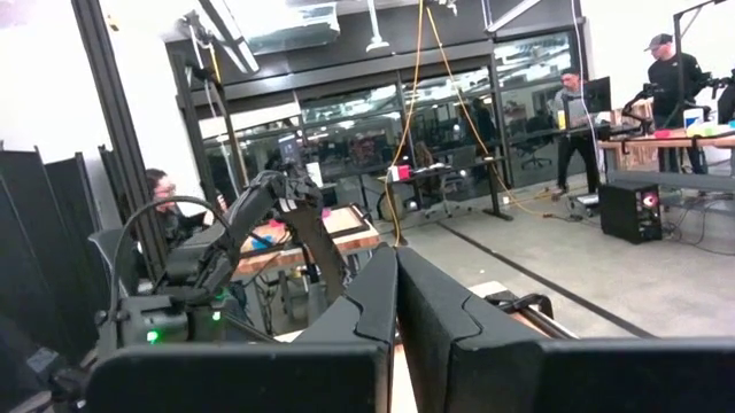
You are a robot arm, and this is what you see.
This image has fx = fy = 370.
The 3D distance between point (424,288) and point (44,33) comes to 4.40 meters.
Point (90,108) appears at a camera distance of 3.51 meters.
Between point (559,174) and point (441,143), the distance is 1.49 meters.
